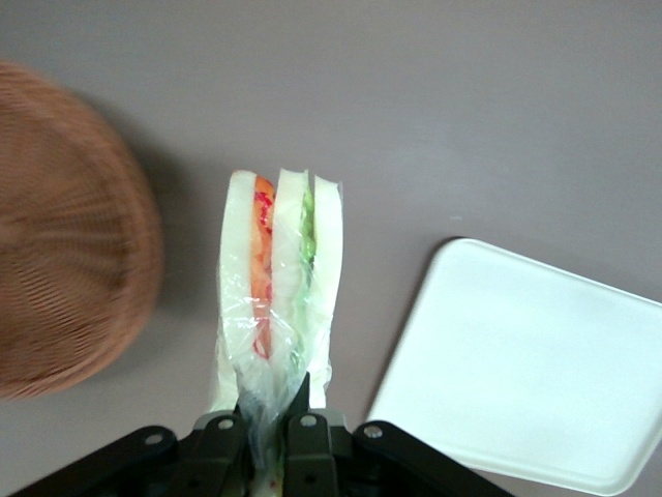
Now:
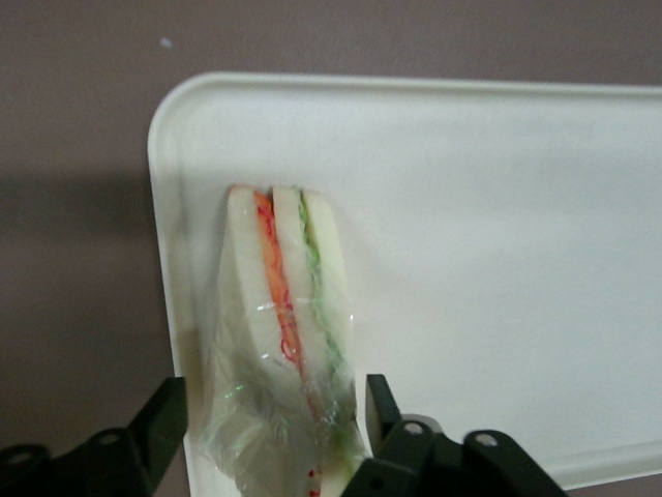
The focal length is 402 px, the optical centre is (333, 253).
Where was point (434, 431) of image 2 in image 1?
on the gripper
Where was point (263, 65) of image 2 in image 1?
[494, 240]
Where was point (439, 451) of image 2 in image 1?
on the gripper
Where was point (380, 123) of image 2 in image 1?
[531, 279]
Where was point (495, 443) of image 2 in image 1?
on the gripper
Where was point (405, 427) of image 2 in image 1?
on the gripper
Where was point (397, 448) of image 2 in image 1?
on the gripper
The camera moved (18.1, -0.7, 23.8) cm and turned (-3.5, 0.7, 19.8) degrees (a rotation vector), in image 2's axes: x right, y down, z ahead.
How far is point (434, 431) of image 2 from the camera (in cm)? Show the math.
In image 1: it moves with the camera, so can't triangulate
Estimated depth ≈ 11.4 cm
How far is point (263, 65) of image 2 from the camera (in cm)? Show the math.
In image 1: (494, 240)
Lens distortion: small
With the camera's turn undone = (494, 240) rotated by (3.5, -0.7, -19.8) degrees = (472, 163)
Shift in x = 472 - 263 = 209 px
Pixels from centre = 472 - 333 = 139 px
Depth = (focal length × move right - pixels from centre × move ahead) / shift = (402 × 18.1 - 139 × 23.8) / 209 = (7276.2 - 3308.2) / 209 = 3968 / 209 = 19.0 cm
